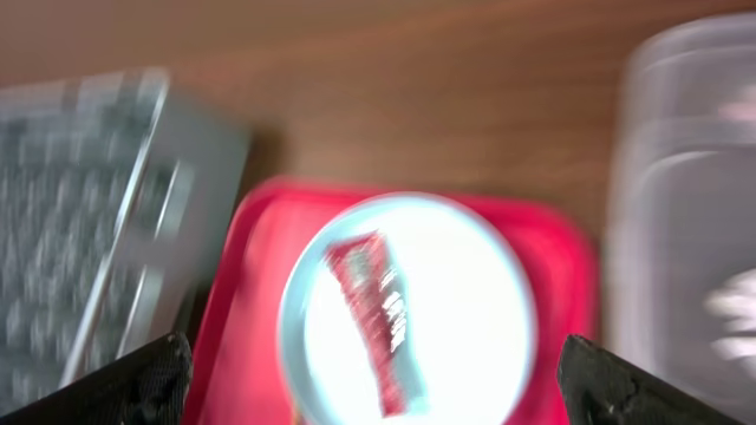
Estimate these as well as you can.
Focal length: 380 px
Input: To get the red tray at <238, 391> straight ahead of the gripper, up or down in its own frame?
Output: down
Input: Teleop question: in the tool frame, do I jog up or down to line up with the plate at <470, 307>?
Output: down
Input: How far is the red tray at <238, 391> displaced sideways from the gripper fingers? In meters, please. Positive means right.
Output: -0.117
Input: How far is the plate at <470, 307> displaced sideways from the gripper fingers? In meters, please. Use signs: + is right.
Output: +0.065
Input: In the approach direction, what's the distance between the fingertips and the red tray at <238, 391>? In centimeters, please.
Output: 15.9
